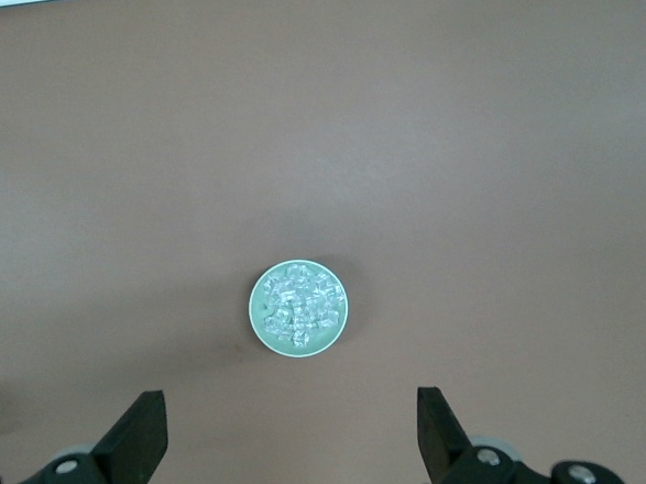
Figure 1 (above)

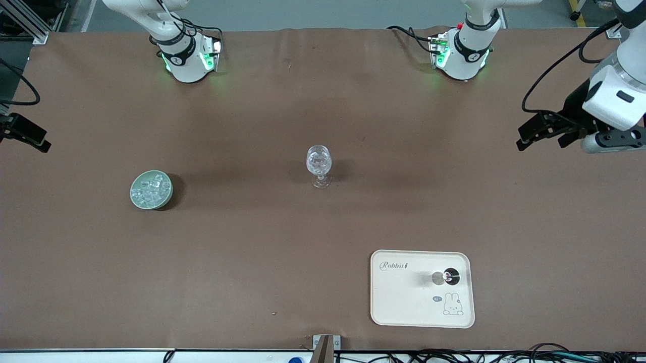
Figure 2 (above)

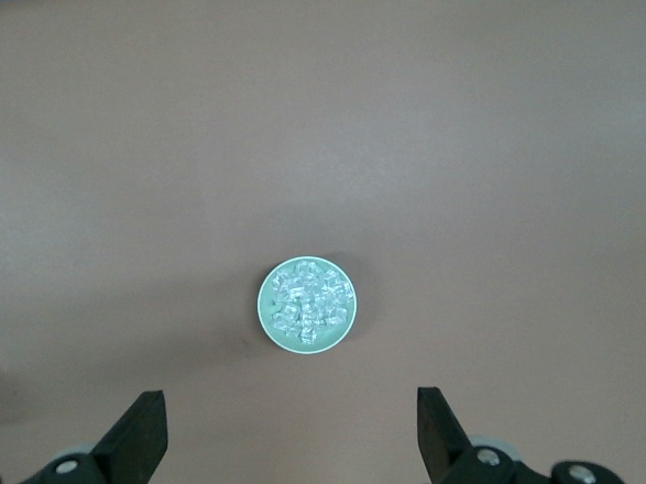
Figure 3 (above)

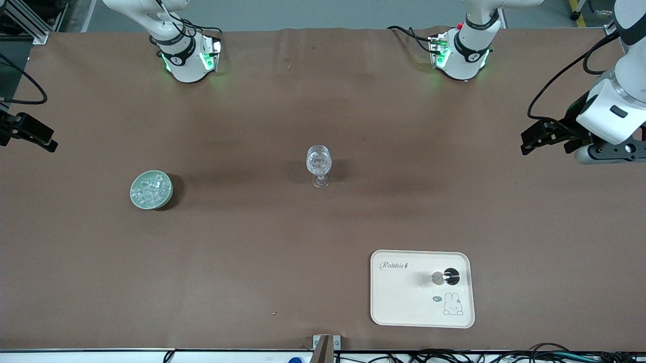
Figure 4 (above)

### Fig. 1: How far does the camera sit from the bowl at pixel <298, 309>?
0.597 metres

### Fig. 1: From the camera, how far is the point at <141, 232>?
0.613 metres

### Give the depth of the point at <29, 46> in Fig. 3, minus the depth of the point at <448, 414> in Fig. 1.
0.460 metres

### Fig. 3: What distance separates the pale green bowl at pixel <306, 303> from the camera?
0.596 metres

